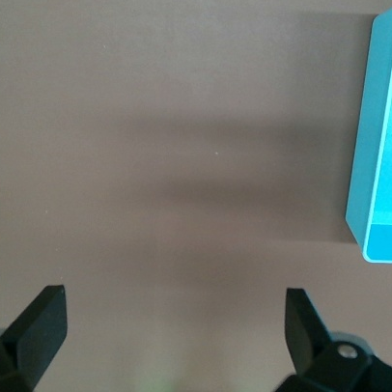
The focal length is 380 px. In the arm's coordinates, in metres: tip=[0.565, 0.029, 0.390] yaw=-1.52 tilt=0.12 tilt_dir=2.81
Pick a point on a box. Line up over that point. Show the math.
Box: at (362, 121)
Spot straight below the gripper: (206, 141)
Gap right in the image ≈ 0.218 m
Gap up in the image ≈ 0.031 m
Image right, in the arm's axes = (cos(yaw), sin(yaw)) = (cos(-1.52), sin(-1.52)) = (0.051, -0.999)
Image up, in the arm's axes = (-sin(yaw), cos(yaw)) = (0.999, 0.051)
Move = gap right × image right + gap up × image up = 0.218 × (0.051, -0.999) + 0.031 × (0.999, 0.051) = (0.042, -0.216) m
Goal = tip + move = (0.565, 0.029) + (0.042, -0.216) = (0.607, -0.187) m
Length of the move = √(0.042² + (-0.216)²) = 0.220 m
Lined up to begin with (within 0.02 m)? 0.220 ≥ 0.02, so no
